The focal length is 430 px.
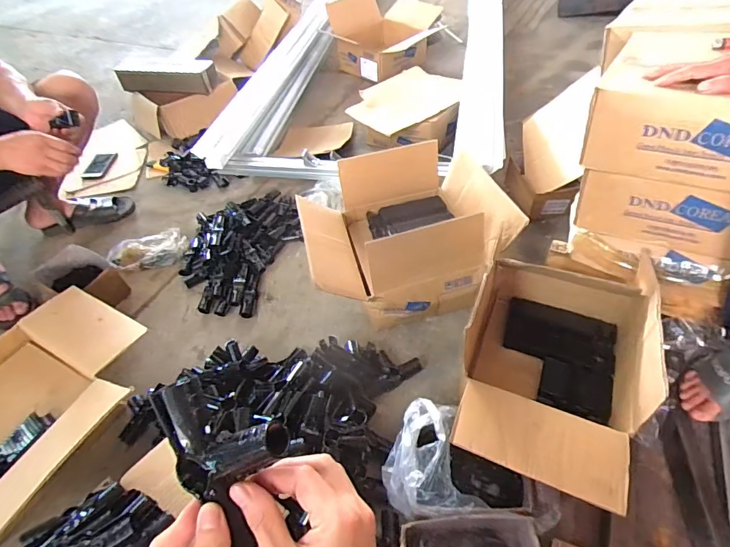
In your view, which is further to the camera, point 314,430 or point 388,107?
point 388,107

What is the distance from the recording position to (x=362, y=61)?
185.8 centimetres

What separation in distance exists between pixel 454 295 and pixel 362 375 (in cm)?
28.3

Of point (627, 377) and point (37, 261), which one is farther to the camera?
point (37, 261)

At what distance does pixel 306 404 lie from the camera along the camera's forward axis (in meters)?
0.76

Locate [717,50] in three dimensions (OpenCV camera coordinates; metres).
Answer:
(0.578, -0.366, 0.702)

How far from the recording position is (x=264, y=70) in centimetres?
159.4

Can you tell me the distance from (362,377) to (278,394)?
19.4 centimetres

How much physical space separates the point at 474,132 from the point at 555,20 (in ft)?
5.09

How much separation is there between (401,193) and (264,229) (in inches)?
15.61

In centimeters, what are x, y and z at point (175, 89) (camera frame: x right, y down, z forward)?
(-72.6, -70.5, 164.3)

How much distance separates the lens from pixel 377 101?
1.50m

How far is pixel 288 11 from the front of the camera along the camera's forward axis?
180.9 centimetres

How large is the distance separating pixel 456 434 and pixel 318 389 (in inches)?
11.21

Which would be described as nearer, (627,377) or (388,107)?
(627,377)

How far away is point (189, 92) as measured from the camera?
1.59 m

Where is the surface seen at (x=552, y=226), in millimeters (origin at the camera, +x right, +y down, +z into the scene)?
(540, -136, 1234)

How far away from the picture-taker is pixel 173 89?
164.8 cm

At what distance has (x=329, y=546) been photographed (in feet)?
0.89

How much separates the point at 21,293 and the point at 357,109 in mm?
1131

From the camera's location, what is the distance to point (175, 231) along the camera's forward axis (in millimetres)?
1228

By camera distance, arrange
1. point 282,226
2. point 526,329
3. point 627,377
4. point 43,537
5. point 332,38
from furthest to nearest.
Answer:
point 332,38, point 282,226, point 526,329, point 627,377, point 43,537

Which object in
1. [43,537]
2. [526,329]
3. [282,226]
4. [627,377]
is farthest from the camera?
[282,226]
